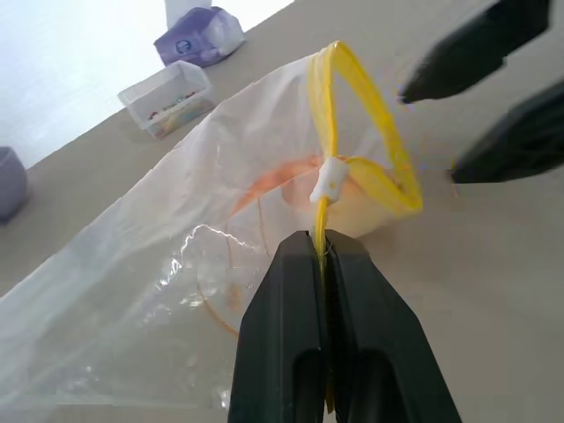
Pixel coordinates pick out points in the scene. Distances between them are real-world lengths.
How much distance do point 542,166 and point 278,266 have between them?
0.123 metres

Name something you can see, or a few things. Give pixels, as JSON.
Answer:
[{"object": "crinkly clear plastic bag", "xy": [167, 273]}]

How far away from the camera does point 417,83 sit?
175 millimetres

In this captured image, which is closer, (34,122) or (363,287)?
(363,287)

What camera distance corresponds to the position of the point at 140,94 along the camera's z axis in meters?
0.509

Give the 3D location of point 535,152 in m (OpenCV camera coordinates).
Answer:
(0.097, -0.024, 0.133)

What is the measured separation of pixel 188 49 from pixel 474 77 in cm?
55.4

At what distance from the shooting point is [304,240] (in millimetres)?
85

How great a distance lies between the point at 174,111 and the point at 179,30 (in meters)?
0.249

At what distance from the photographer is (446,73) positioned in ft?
0.555

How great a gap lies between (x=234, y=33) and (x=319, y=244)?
2.118 feet

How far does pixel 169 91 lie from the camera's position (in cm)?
52.0

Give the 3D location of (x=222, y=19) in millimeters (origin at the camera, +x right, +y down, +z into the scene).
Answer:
(-103, -337, 602)

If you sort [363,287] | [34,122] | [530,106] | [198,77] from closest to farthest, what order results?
1. [363,287]
2. [530,106]
3. [198,77]
4. [34,122]

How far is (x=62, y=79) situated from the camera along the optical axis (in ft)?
2.441

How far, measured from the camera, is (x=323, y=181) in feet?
0.318

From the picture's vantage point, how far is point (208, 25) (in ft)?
1.937

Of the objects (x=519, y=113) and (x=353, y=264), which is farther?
(x=519, y=113)
